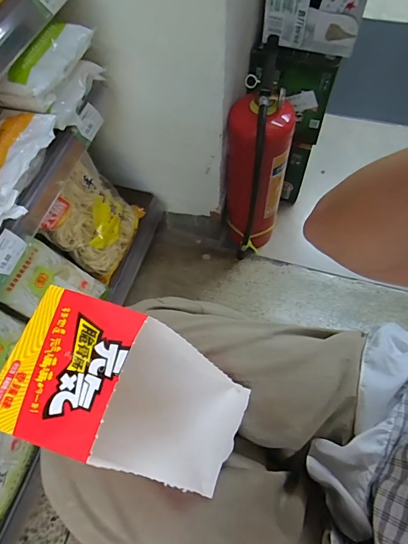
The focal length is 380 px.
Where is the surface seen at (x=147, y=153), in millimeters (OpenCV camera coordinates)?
(-130, -273, 882)

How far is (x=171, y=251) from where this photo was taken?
108.6cm

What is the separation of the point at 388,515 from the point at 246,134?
2.142 ft

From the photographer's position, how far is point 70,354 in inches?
11.12

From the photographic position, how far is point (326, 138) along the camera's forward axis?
131.9cm

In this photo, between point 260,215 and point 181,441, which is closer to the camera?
point 181,441

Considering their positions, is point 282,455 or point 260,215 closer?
point 282,455

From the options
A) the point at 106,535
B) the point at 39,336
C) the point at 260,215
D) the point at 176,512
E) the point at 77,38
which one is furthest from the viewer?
the point at 260,215

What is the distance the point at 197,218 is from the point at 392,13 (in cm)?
170.4

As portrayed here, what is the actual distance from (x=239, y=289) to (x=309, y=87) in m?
0.503

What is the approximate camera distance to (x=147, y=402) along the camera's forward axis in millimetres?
404

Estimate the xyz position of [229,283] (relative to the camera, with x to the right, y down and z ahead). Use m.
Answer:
(0.068, 0.030, 1.024)

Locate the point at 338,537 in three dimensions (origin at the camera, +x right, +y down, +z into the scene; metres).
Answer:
(0.125, 0.246, 0.357)

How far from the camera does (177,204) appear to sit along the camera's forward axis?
3.330ft

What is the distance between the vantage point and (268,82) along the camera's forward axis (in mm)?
883

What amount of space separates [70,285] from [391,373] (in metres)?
0.579

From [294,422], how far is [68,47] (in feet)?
1.916

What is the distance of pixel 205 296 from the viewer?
1000 mm

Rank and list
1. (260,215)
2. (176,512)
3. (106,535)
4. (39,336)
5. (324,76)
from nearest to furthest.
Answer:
(39,336) → (176,512) → (106,535) → (324,76) → (260,215)

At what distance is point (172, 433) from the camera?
1.299 ft

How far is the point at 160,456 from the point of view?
384 millimetres

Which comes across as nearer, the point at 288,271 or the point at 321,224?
the point at 321,224

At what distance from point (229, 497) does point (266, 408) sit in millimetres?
96
